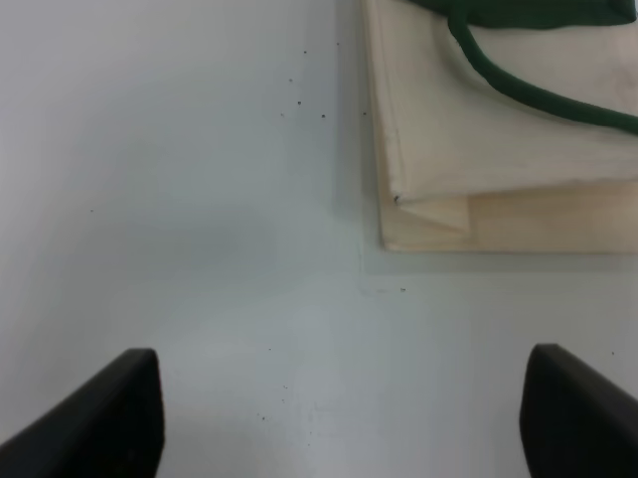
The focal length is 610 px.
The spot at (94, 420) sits 9.3 centimetres from the camera.
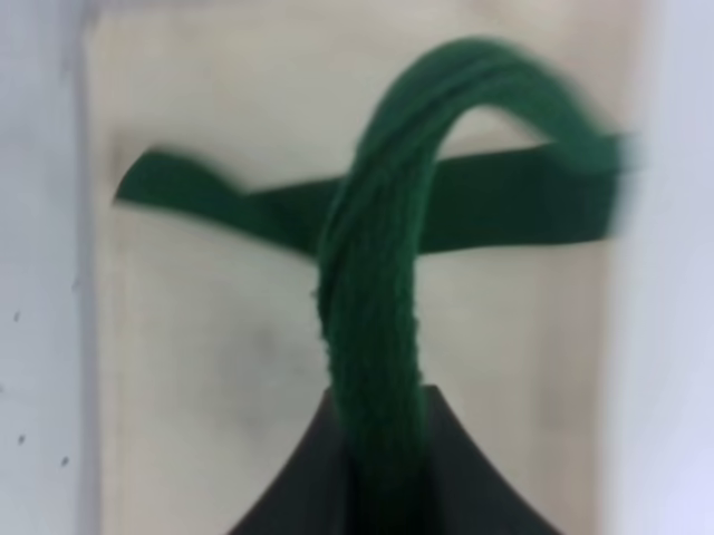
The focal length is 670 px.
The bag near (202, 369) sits 33.7 centimetres from the camera.
